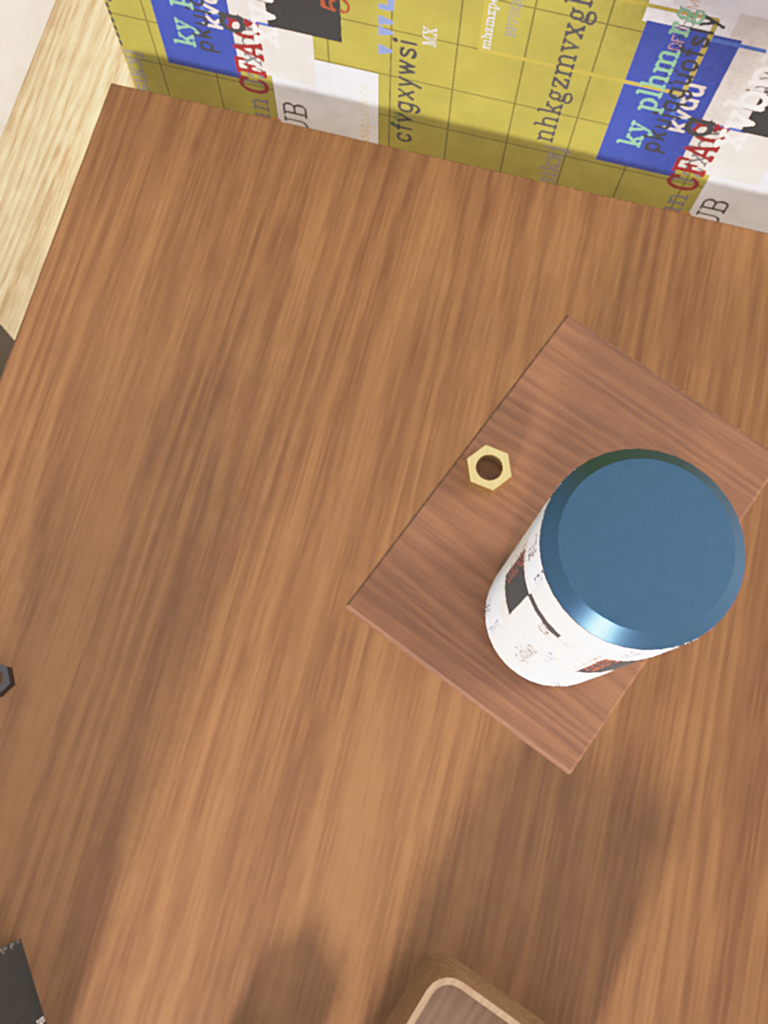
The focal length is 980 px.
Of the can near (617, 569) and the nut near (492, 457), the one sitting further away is the nut.
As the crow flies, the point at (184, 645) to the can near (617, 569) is 431 mm.
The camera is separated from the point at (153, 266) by 692 mm.
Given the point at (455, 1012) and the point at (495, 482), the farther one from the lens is the point at (455, 1012).
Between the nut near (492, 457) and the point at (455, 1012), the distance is 367 mm.
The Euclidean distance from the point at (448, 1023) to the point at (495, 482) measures 365 mm.
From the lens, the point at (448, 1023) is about 572 mm away.
